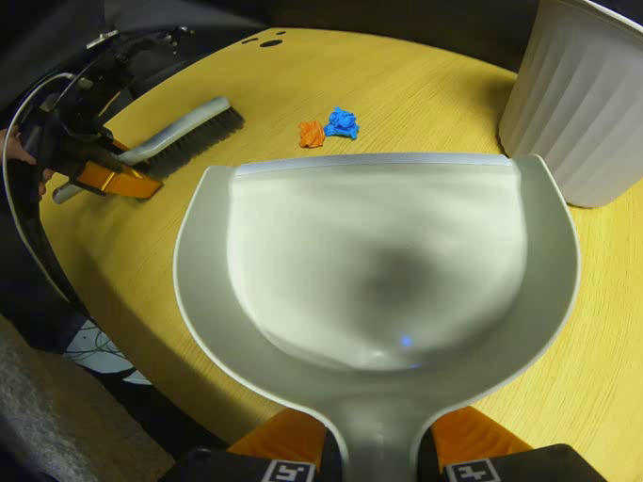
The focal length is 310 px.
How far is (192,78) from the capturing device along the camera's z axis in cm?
56.0

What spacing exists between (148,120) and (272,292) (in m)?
0.535

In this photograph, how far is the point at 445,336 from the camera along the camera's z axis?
14.6cm

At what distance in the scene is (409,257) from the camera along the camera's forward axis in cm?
16.8

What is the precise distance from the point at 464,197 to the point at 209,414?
0.899 feet

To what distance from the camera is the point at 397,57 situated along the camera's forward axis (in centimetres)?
48.2

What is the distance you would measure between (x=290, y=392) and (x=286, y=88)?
1.623 feet

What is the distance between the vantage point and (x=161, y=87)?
0.576m

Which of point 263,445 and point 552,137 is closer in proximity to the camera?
point 263,445

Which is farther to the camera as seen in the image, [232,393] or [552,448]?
[232,393]

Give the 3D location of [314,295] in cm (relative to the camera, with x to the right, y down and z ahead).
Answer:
(-0.4, 3.5, 17.3)

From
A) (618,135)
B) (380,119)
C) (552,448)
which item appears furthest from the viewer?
(380,119)

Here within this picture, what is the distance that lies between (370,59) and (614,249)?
0.547 meters

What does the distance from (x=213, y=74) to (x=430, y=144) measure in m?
0.521

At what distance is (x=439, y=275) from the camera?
161 mm

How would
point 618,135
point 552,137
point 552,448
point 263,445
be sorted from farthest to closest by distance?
point 552,137 → point 618,135 → point 263,445 → point 552,448

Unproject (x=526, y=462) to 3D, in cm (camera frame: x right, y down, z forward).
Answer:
(5.5, 7.4, 4.8)

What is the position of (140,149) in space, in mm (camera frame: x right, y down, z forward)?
(-221, -124, 298)

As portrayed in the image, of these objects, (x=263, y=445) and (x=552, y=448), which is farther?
(x=263, y=445)

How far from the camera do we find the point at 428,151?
1.090 feet

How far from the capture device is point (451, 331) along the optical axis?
147mm

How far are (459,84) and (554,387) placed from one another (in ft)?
1.702

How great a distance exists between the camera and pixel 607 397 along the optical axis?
14.3cm
